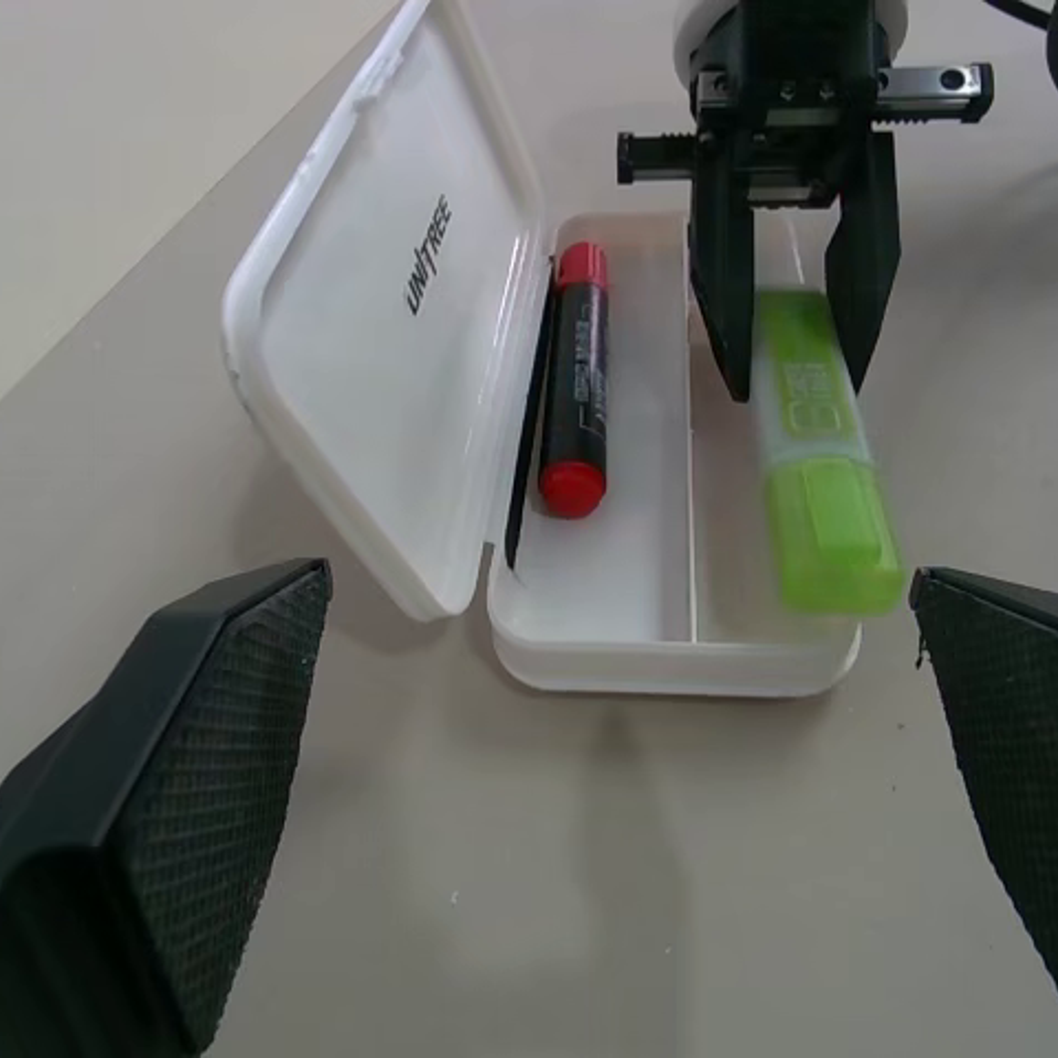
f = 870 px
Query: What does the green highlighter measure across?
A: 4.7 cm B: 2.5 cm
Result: B: 2.5 cm
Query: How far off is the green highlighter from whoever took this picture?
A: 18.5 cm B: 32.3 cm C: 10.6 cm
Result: A: 18.5 cm
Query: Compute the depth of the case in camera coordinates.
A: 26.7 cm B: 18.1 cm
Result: B: 18.1 cm
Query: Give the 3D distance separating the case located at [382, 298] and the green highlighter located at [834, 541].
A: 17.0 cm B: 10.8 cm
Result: B: 10.8 cm
